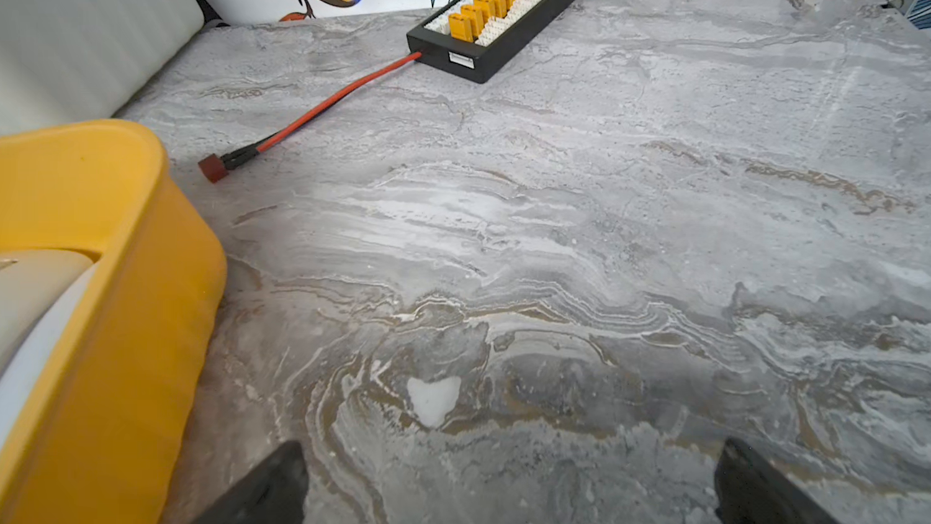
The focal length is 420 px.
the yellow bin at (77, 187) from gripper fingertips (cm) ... 23.6
